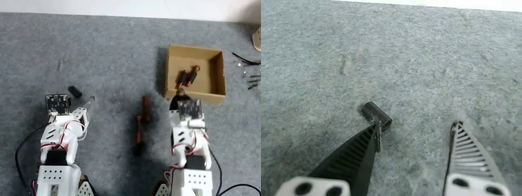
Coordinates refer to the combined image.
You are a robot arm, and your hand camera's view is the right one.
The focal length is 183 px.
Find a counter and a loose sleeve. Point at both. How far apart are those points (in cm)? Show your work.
Counter: pixel (444, 61), depth ≈ 28.0 cm
Loose sleeve: pixel (376, 115), depth ≈ 20.1 cm
Offset across the image ≈ 12.4 cm
Depth offset = 28.0 − 20.1 = 7.9 cm
Total distance = √(offset across the image² + depth offset²) = √(12.4² + 7.9²) = 14.7 cm
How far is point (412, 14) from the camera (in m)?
0.37
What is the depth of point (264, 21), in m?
0.34
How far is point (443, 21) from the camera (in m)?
0.35
